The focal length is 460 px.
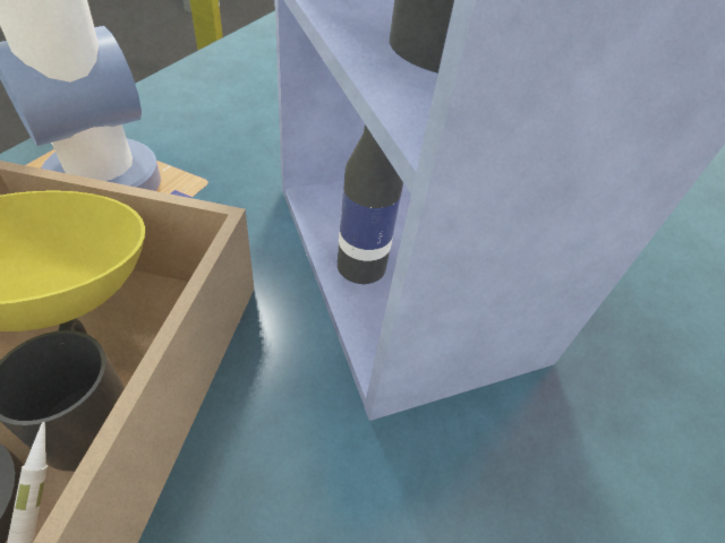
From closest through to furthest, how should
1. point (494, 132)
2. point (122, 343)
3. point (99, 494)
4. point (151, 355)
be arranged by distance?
point (494, 132) → point (99, 494) → point (151, 355) → point (122, 343)

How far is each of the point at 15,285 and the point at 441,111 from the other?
16.11 inches

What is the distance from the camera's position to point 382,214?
462mm

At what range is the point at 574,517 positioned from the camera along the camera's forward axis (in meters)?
0.401

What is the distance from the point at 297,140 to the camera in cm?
59.4

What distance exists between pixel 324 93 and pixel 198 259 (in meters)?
0.250

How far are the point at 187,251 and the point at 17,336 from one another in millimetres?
183

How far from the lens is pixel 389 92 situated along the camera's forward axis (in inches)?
12.14

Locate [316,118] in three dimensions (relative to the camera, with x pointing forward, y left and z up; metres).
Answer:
(0.580, 0.058, 0.193)

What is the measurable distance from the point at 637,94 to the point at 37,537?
1.308 feet

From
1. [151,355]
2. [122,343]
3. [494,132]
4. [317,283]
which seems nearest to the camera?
[494,132]

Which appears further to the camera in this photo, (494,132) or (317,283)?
(317,283)

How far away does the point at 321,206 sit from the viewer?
0.625 meters

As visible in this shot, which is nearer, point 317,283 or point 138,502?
point 138,502

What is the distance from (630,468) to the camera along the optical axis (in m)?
0.435

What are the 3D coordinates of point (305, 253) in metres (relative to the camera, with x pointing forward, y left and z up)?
(0.582, 0.072, 0.022)

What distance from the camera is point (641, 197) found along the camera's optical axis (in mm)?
316

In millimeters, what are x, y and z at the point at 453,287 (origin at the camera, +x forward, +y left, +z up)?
(318, -63, -11)

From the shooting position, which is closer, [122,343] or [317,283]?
[122,343]

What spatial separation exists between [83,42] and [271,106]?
373 mm

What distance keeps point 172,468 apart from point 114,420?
12.1cm

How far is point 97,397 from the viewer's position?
345 millimetres

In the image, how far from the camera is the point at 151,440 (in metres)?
0.343
